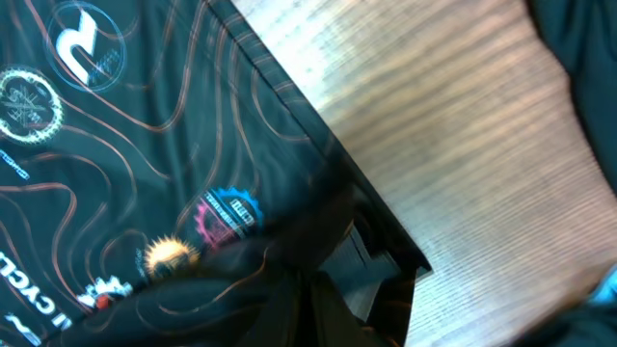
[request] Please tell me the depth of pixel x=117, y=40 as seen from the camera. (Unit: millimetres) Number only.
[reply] 171
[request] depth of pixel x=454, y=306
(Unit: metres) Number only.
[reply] 0.195
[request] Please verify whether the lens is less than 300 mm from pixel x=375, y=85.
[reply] yep
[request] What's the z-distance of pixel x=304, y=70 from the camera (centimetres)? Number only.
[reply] 16.8
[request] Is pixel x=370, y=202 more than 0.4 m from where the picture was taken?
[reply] nope
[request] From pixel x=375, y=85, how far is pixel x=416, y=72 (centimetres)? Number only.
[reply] 2.2
